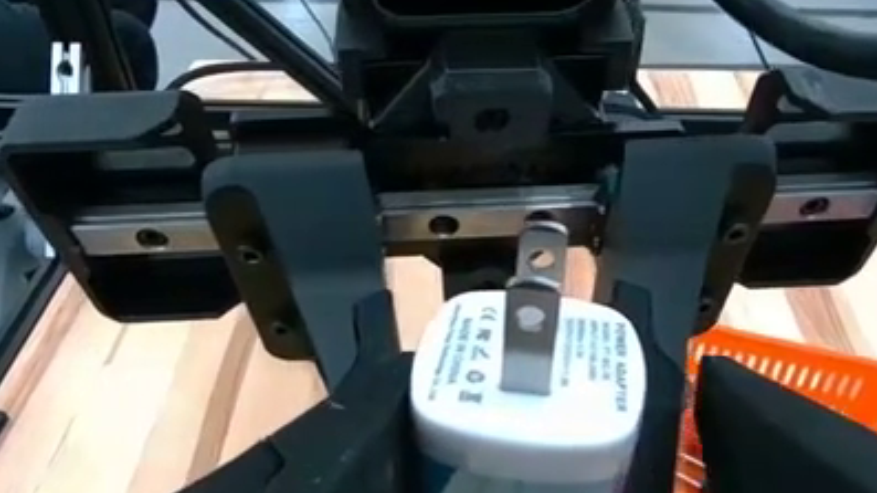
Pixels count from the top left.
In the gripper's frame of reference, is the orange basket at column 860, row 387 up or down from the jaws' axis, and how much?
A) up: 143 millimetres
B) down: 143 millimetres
B
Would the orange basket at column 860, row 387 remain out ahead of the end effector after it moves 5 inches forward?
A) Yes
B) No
A
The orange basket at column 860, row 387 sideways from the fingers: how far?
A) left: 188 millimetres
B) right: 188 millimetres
B
